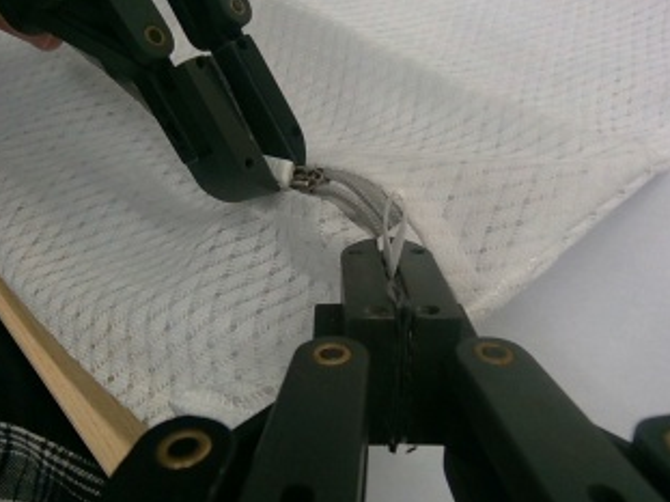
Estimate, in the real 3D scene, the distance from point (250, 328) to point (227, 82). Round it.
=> 3 inches
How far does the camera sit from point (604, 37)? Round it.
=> 9 inches
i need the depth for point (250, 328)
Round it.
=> 5 inches
